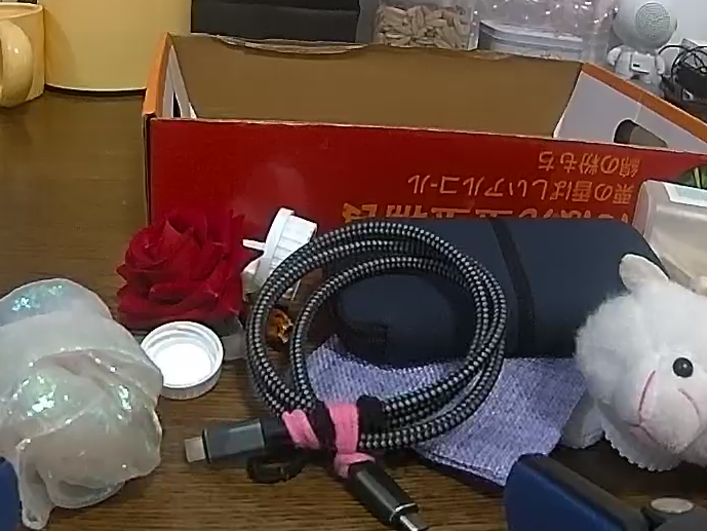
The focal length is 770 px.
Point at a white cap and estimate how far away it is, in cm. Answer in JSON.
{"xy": [288, 232], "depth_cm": 31.6}
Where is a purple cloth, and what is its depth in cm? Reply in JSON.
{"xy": [534, 400], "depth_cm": 25.9}
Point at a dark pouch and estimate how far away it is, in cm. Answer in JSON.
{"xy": [556, 265], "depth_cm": 28.8}
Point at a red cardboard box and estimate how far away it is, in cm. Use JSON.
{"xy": [334, 135], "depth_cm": 33.4}
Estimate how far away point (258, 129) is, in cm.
33.0
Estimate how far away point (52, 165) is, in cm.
47.9
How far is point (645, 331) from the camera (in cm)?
21.3
